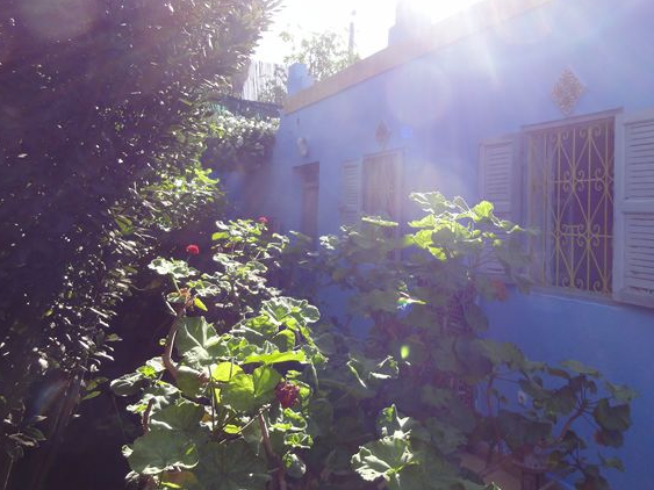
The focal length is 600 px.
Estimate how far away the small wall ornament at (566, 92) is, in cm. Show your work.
Edge pixels: (576, 75), (558, 109)
Real size ≈ 24.7 cm
Apparent size = √((576 − 558)² + (109 − 75)²) = 38 px
Distance from the camera = focal length × real size ÷ apparent size = 600 × 24.7 ÷ 38 = 390.0 cm
